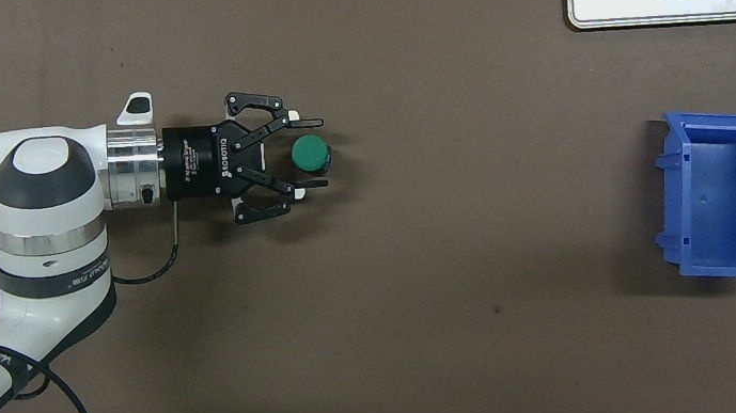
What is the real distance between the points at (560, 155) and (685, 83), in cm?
17.0
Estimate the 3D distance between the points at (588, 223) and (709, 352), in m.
0.20
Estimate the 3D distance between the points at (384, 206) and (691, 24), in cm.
42.4
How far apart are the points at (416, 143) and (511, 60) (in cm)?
15.0
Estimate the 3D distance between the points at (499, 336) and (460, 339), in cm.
4.4
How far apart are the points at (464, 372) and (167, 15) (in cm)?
54.2
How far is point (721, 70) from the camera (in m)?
0.86
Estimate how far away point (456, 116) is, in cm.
85.3
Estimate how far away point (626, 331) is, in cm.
83.8
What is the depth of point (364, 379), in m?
0.83
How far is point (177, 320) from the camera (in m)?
0.84
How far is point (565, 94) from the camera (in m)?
0.86
